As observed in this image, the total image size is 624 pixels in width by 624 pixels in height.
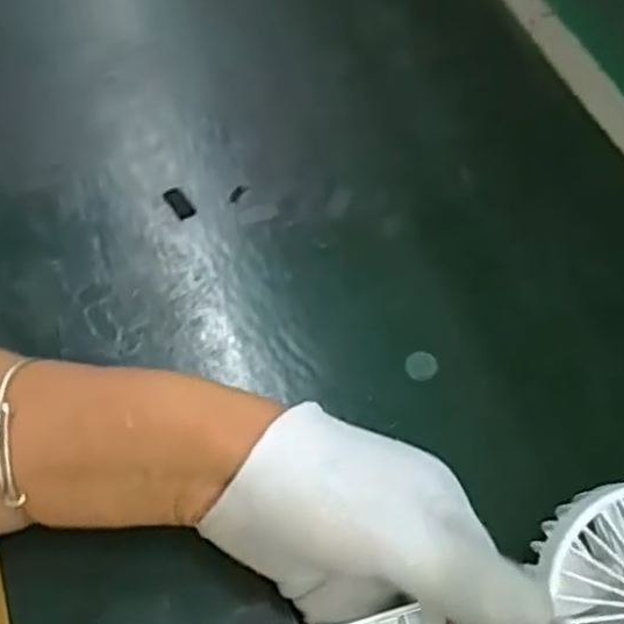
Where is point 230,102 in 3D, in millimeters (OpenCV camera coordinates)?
(-51, -132, 481)

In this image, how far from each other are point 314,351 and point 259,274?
0.056 metres

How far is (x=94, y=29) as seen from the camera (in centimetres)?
51.9

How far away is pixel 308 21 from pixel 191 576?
372mm

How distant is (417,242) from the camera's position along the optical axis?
1.388 feet

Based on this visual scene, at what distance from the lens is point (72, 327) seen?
389 millimetres

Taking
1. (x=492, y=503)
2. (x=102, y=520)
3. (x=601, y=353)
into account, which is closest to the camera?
(x=102, y=520)

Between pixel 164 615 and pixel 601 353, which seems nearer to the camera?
pixel 164 615

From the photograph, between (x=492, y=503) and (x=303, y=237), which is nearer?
(x=492, y=503)

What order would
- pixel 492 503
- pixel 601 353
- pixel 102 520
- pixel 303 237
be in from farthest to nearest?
pixel 303 237 → pixel 601 353 → pixel 492 503 → pixel 102 520

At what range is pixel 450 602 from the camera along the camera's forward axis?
259 mm

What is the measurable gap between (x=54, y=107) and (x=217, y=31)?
12.1 cm

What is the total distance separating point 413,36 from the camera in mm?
500

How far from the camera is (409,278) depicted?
410 millimetres

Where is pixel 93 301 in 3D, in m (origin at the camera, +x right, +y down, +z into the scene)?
(-0.114, -0.005, 0.396)

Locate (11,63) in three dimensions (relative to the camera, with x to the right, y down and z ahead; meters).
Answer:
(-0.200, -0.165, 0.507)

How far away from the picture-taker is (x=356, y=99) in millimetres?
479

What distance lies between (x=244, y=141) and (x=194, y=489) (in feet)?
0.830

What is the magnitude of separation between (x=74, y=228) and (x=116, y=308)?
6.3cm

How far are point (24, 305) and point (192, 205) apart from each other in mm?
107

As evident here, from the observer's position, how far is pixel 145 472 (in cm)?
28.6

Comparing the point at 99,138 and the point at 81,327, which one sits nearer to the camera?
the point at 81,327

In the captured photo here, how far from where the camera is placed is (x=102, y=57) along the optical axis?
502mm
